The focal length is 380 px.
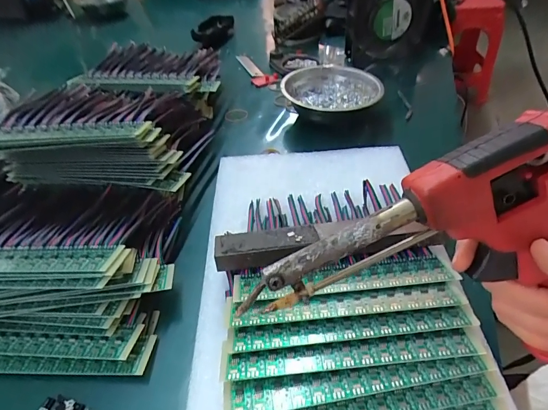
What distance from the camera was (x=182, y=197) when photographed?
40.3cm

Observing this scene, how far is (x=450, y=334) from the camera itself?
243mm

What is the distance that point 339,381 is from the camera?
232 millimetres

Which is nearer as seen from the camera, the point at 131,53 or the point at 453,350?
the point at 453,350

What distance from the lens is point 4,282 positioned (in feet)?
0.90

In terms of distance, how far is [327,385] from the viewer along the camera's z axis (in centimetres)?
23.0

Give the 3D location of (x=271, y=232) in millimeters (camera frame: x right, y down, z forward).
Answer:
(-2, 23, 308)

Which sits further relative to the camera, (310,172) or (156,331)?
(310,172)

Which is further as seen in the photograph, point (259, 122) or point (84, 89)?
point (259, 122)

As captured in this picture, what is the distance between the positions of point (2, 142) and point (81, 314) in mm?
181

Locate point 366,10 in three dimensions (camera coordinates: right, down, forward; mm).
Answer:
(125, -262, 508)

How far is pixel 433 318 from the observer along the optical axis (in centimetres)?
25.1

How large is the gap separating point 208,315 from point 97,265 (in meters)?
0.09

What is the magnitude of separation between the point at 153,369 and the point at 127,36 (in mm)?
952

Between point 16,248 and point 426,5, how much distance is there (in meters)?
0.58

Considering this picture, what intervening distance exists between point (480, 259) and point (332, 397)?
0.12m

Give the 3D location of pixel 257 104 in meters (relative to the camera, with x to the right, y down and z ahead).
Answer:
(-0.024, -0.144, 0.537)

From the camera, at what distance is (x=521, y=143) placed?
0.18m

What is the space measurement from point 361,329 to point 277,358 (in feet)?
0.19

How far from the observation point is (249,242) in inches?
11.73

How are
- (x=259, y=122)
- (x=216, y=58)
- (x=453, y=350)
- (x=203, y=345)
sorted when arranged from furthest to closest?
(x=216, y=58) → (x=259, y=122) → (x=203, y=345) → (x=453, y=350)

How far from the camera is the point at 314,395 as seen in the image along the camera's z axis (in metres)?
0.23

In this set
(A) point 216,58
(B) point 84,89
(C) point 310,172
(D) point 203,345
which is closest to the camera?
(D) point 203,345
